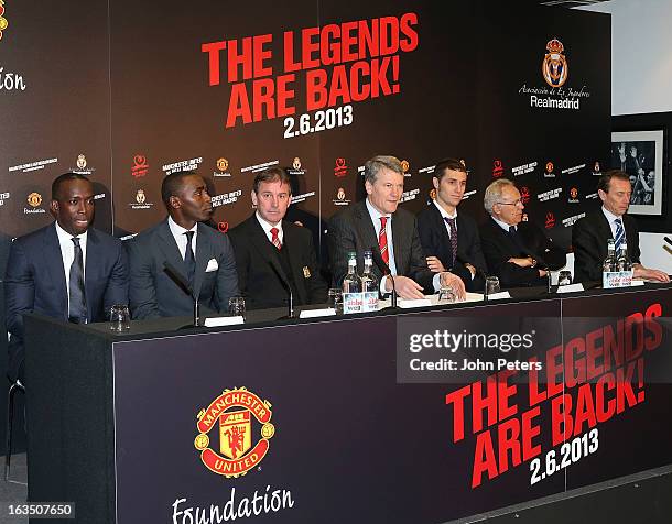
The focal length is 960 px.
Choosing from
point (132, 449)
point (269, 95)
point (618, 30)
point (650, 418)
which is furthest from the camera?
point (618, 30)

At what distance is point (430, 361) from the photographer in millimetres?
3682

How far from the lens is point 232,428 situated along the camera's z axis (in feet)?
10.4

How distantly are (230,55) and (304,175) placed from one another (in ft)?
2.77

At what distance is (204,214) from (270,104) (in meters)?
1.23

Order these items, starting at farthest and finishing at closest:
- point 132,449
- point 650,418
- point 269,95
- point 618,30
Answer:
point 618,30 → point 269,95 → point 650,418 → point 132,449

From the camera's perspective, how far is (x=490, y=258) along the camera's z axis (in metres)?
5.77

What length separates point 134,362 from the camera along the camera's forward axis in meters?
2.97

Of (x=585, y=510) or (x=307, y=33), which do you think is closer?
(x=585, y=510)

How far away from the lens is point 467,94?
6.61m

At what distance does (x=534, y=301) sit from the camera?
13.1ft

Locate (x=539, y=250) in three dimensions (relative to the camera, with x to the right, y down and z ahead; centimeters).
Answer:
(129, -7, 609)

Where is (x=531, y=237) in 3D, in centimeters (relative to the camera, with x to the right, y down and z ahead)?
(125, -16, 615)

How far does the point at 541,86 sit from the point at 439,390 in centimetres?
396

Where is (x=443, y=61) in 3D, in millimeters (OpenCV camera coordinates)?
(722, -1351, 6473)

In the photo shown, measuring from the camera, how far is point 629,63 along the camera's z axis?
7555 millimetres

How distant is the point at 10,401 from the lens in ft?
14.4

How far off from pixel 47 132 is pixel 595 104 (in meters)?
4.38

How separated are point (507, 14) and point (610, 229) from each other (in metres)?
1.87

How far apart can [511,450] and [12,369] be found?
2.35 metres

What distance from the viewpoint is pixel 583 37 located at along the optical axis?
7363mm

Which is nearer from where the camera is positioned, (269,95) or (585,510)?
(585,510)

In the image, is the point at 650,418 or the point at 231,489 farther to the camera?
the point at 650,418
